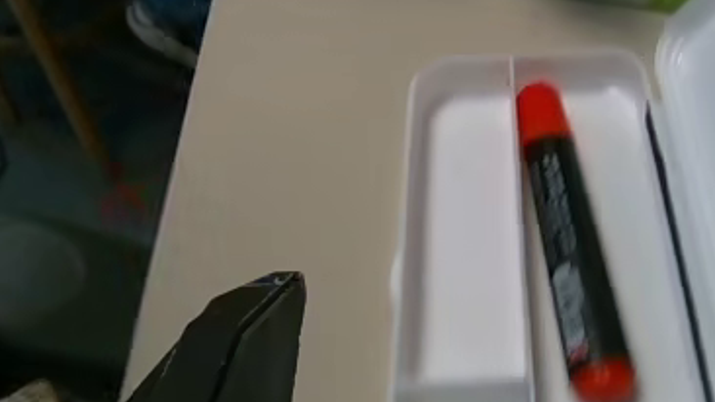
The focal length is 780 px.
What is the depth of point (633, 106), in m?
0.279
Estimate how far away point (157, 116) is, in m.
1.359
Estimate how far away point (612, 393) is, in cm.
20.6
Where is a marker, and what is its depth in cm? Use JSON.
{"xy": [590, 334], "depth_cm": 21.0}
